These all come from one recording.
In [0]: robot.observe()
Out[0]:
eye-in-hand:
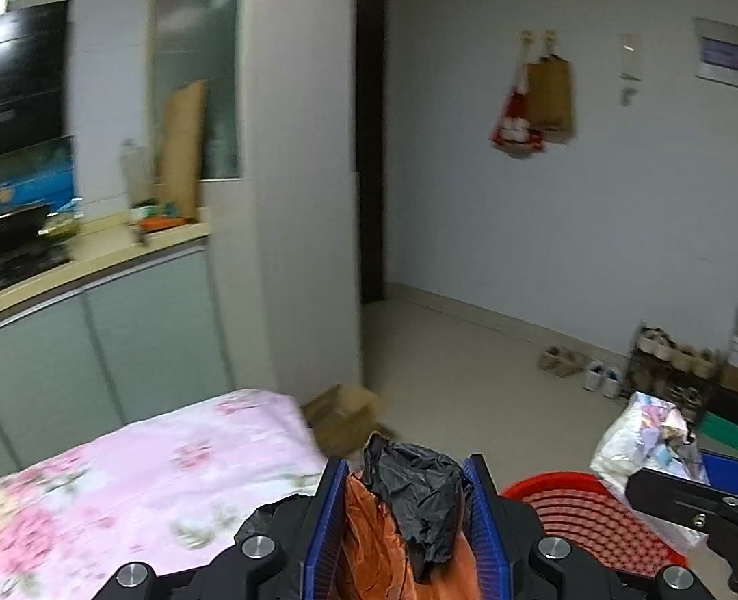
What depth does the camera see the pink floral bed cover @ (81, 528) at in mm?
279
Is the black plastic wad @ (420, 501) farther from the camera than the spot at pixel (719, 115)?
No.
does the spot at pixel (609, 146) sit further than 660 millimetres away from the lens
Yes.
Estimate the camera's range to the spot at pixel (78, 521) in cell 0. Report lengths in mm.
285
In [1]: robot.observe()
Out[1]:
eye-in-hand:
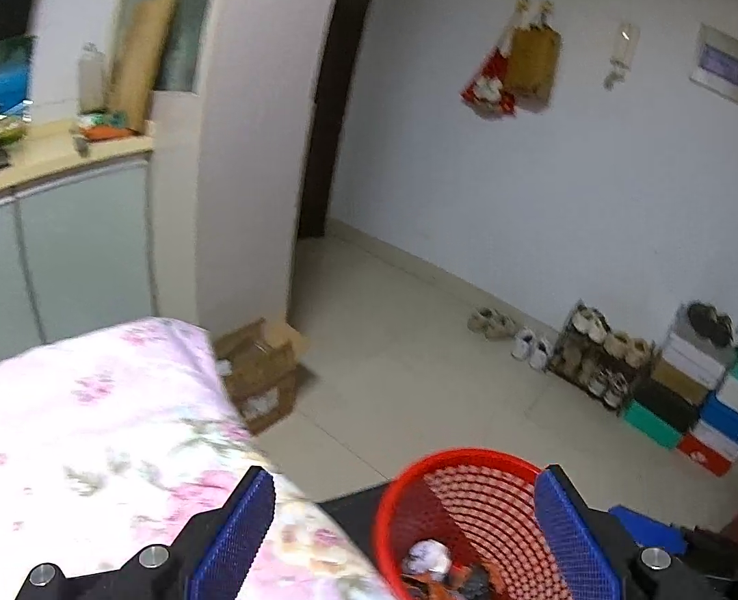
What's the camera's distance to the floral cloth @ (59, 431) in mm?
280
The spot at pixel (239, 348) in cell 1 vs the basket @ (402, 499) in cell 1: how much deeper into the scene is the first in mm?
823
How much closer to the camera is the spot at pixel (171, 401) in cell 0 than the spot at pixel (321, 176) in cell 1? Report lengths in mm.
1232
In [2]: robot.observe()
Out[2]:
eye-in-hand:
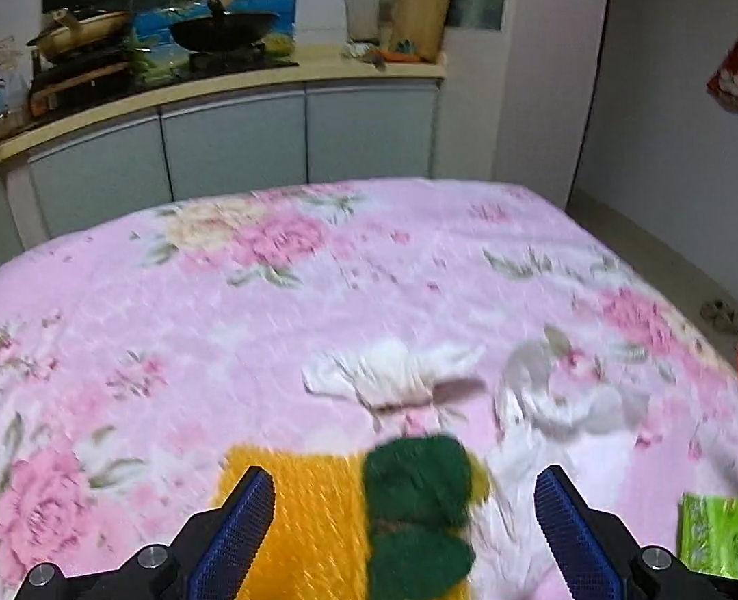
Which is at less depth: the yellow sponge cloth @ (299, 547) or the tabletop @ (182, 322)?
yellow sponge cloth
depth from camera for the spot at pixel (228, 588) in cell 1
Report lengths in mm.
72
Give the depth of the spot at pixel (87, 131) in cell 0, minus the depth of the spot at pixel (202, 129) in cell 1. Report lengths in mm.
392
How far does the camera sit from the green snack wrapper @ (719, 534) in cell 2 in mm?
118
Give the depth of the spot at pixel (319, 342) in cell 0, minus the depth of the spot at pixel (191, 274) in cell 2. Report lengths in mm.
873
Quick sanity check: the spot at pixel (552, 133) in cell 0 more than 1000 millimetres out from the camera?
Yes.
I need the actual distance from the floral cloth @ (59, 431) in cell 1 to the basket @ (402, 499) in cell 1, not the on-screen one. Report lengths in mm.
311
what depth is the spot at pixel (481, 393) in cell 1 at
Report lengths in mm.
1507
